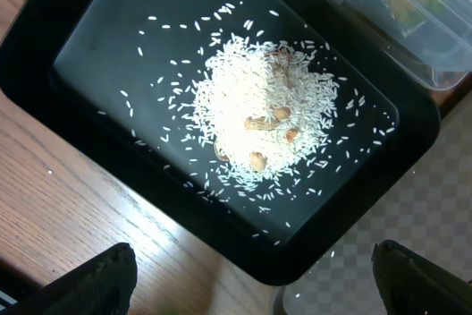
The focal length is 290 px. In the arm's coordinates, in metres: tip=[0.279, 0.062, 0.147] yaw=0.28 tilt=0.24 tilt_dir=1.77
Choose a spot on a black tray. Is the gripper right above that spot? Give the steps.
Black tray: pixel (64, 72)
Where the gripper would land: (248, 155)
Gap right in the image ~ -0.148 m
Gap up in the image ~ 0.067 m
Image right, in the arm's axes = (cos(yaw), sin(yaw)) = (cos(0.28), sin(0.28)) = (0.961, 0.276)
Image up, in the arm's axes = (-sin(yaw), cos(yaw)) = (-0.276, 0.961)
Move = gap right * image right + gap up * image up = -0.148 * (0.961, 0.276) + 0.067 * (-0.276, 0.961) = (-0.161, 0.024) m
Goal = tip + move = (0.279, 0.062) + (-0.161, 0.024) = (0.118, 0.086) m
Distance to move = sqrt((-0.161)**2 + 0.024**2) = 0.163 m
Lined up (within 0.02 m)? 0.163 >= 0.02, so no
